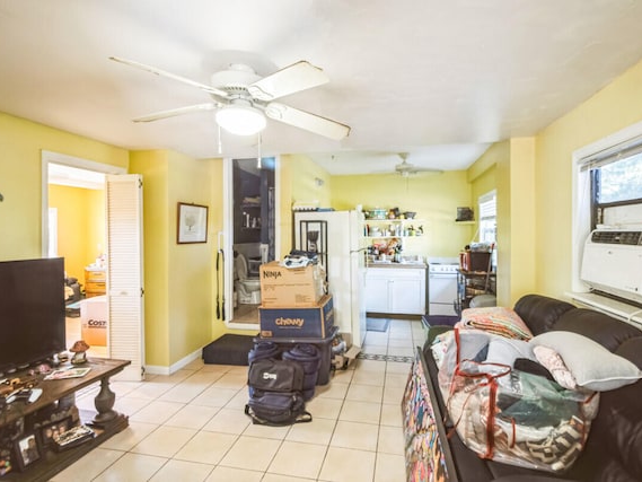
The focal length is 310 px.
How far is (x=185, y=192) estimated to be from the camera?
3645 mm

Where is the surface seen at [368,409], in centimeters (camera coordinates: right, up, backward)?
(41, -143, -267)

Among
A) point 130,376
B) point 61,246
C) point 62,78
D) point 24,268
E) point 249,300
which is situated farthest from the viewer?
point 61,246

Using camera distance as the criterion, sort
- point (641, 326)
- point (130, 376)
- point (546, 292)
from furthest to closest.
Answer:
point (130, 376), point (546, 292), point (641, 326)

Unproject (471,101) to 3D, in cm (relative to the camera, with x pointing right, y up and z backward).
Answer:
(102, 94, -209)

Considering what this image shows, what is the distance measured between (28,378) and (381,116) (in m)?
3.07

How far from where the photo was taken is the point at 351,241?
3.93 meters

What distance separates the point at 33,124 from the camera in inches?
100

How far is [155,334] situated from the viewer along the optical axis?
11.3ft

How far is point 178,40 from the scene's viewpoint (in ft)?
4.76

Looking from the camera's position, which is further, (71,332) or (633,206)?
(71,332)

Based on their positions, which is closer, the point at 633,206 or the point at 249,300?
the point at 633,206

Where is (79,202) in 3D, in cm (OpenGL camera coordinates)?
(-512, 82, -685)

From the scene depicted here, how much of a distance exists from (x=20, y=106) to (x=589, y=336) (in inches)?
148

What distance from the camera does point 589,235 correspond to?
2.04 m

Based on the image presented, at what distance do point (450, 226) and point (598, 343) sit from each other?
4404mm

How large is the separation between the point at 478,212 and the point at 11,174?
18.2 feet

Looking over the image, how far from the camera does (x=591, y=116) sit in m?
1.99

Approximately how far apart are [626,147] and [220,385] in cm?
364

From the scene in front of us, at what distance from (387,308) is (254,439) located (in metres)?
3.42

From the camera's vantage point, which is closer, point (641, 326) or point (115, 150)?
point (641, 326)

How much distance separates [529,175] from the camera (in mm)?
2835

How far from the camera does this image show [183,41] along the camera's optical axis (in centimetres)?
146
